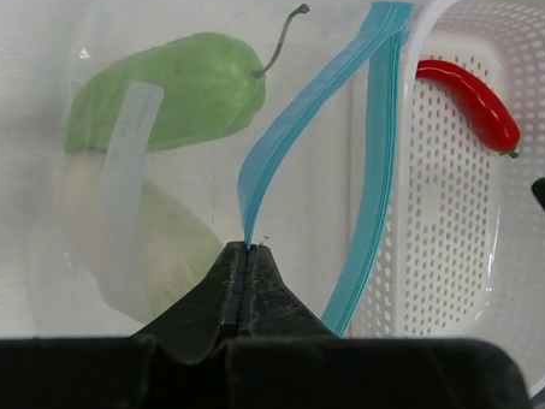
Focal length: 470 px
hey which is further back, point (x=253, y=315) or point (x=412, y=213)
point (x=412, y=213)

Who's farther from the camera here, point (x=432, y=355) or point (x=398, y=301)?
point (x=398, y=301)

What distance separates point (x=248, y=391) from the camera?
3.3cm

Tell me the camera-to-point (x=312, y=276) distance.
39.1cm

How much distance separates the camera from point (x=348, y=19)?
36.2cm

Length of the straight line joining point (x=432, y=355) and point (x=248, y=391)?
1.3cm

